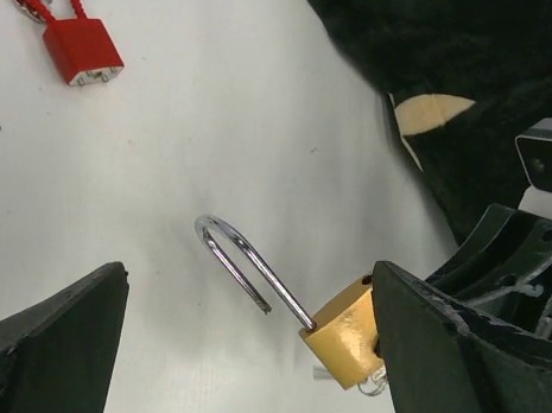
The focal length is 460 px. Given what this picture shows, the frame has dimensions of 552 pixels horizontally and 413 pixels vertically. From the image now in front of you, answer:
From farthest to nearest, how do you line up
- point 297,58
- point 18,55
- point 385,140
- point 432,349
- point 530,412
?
point 385,140
point 297,58
point 18,55
point 432,349
point 530,412

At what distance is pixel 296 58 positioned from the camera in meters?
0.40

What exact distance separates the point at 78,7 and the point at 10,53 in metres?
0.05

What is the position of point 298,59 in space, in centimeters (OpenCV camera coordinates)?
(1.9, -12.4, 39.6)

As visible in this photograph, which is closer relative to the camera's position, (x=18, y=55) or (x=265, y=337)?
(x=18, y=55)

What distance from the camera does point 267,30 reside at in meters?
0.38

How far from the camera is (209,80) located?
0.33m

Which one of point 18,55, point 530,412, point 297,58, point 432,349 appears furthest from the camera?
point 297,58

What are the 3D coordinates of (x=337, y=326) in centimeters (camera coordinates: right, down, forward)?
(3.2, 6.3, 24.4)

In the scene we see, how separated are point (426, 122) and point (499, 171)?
0.260ft

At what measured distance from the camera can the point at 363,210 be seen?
42.6 centimetres

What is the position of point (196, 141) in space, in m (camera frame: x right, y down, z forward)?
(-0.054, -0.044, 0.311)

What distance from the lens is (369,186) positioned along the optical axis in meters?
0.44

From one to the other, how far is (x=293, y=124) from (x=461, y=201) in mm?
196

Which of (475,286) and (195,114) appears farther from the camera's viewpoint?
(195,114)

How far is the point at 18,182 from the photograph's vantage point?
0.758 ft

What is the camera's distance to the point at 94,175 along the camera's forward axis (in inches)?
10.20

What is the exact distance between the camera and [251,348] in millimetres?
316

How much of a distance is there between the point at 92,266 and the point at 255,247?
0.393ft

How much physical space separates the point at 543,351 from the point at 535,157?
0.786 ft

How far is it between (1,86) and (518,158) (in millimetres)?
404

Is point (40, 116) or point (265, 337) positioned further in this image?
point (265, 337)

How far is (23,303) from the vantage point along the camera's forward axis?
22.4cm
